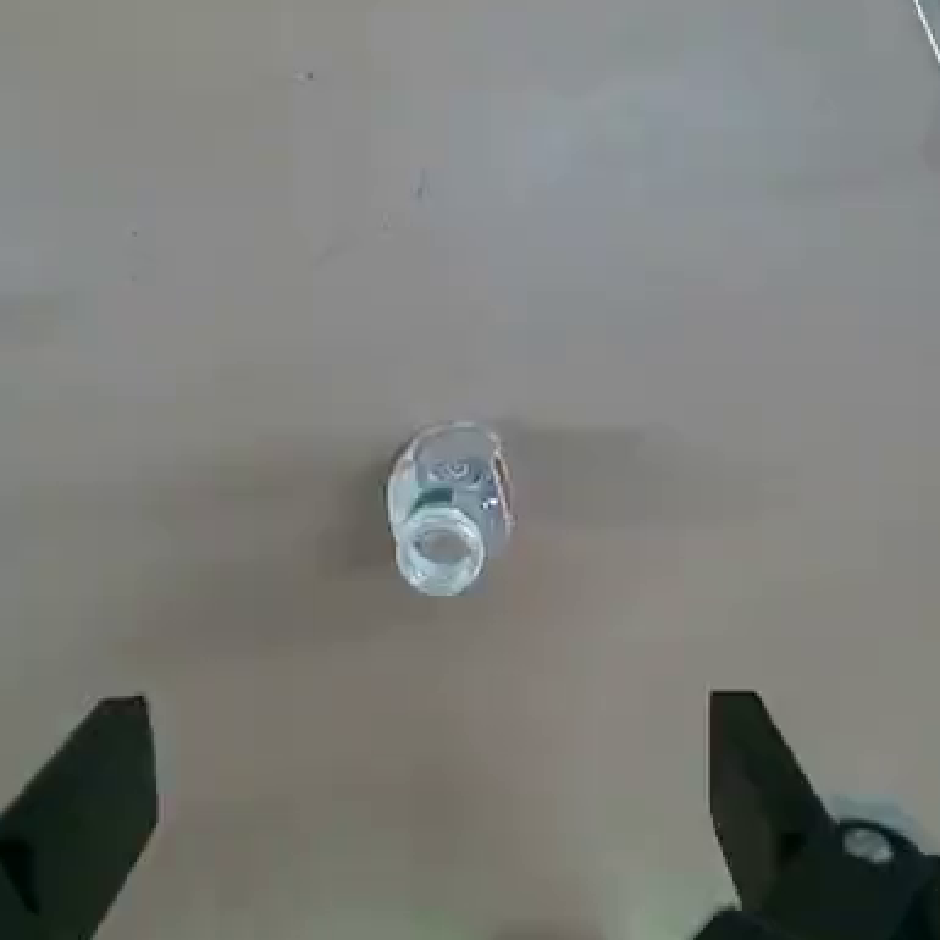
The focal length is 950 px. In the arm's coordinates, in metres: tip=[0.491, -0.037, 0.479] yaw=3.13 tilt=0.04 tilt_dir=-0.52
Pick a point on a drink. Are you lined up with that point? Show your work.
Drink: pixel (448, 496)
Where the gripper would land: (507, 381)
Error right in the image ≈ -0.027 m
Error up in the image ≈ -0.041 m
Image right, in the arm's axes = (cos(yaw), sin(yaw)) = (cos(3.13), sin(3.13)) = (-1.000, 0.012)
Image up, in the arm's axes = (-sin(yaw), cos(yaw)) = (-0.012, -1.000)
Move = error right × image right + error up × image up = -0.027 × (-1.000, 0.012) + (-0.041) × (-0.012, -1.000) = (0.027, 0.041) m
New position = tip + move = (0.491, -0.037) + (0.027, 0.041) = (0.518, 0.004) m
Length of the move = √(0.027² + 0.041²) = 0.049 m
Lined up (within 0.02 m)? 0.049 ≥ 0.02, so no
